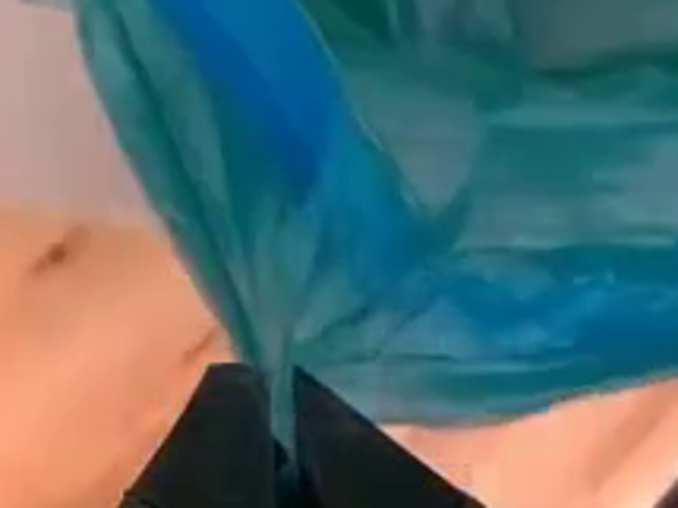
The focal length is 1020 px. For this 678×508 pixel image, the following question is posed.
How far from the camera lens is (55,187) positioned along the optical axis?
1.295 feet

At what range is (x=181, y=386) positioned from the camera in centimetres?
43.0

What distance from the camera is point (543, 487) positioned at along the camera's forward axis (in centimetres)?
54.9

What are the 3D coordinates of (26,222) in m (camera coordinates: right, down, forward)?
(-0.123, -0.012, 0.388)

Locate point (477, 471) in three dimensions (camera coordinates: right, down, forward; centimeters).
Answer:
(6.6, 10.7, 52.2)

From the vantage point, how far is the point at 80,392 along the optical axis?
404mm

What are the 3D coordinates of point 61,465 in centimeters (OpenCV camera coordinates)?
(-11.2, 8.5, 40.0)

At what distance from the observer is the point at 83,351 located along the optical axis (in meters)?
0.404

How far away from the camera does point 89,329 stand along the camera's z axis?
40.6 cm

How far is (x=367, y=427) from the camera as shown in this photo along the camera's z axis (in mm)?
88

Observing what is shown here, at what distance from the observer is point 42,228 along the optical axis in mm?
393

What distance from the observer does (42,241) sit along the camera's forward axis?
1.289ft
